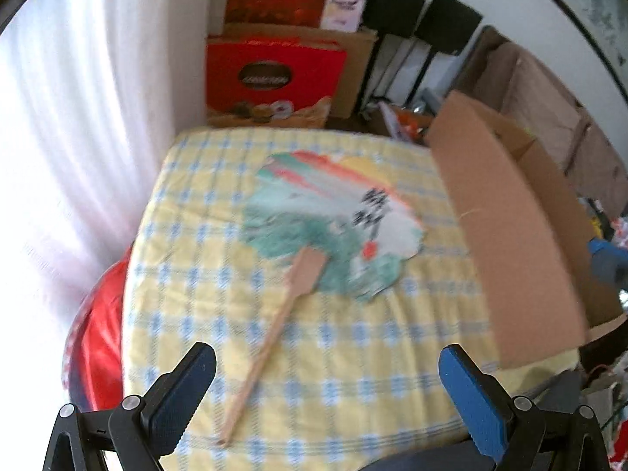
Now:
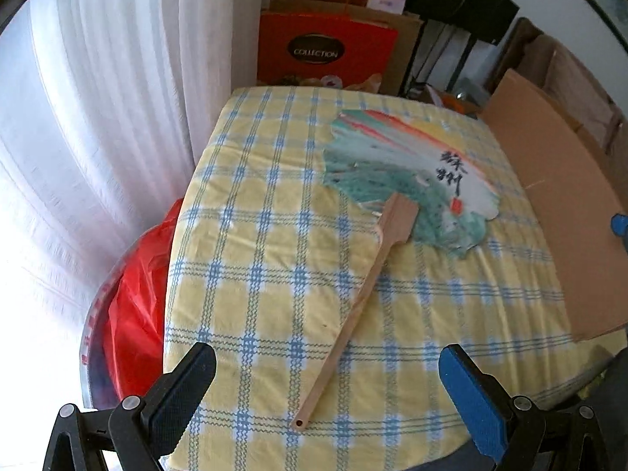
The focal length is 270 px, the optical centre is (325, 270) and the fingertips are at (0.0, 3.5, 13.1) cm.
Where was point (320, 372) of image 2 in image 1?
[234, 405]
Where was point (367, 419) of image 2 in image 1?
[275, 441]
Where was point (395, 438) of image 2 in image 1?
[299, 457]
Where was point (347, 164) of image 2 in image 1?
[265, 218]
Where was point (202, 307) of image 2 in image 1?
[148, 352]
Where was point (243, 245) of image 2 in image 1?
[177, 300]
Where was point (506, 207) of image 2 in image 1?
[432, 240]
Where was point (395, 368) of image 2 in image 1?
[297, 402]
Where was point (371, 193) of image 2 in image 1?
[283, 247]
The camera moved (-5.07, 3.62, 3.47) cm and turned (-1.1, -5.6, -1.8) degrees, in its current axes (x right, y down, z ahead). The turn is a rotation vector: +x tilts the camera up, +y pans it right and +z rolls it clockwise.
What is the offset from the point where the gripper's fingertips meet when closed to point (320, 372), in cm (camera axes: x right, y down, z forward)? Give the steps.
Match in image 1: (234, 405)
Lens distortion: too large to triangulate
Estimated depth ~ 15.4 cm
Right of the camera ~ -0.3 cm
Down from the camera ~ 6.1 cm
Offset = (right, down, depth) - fingertips = (-0.3, 6.1, 15.4) - (0.0, 3.5, 13.1) = (-0.3, 2.6, 2.3) cm
Is that point where the fingertips would close? no
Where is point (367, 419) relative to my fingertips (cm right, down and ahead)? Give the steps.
Match in image 1: (275, 441)
Lens distortion: too large to triangulate
Estimated depth ~ 14.4 cm
Right of the camera ~ 2.5 cm
Down from the camera ~ 9.0 cm
Offset = (right, down, depth) - fingertips = (2.5, 9.0, 14.4) - (0.0, 3.5, 13.1) = (2.5, 5.5, 1.3) cm
Is that point where the fingertips would close? no
